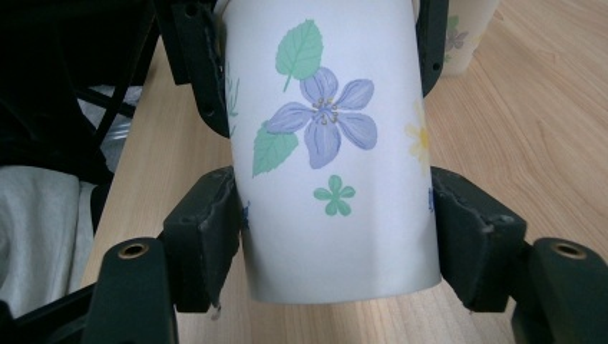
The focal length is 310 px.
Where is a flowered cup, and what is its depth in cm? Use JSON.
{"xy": [330, 138], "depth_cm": 7.0}
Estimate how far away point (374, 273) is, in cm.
7.0
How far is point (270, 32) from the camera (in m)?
0.07
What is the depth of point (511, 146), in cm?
23.4
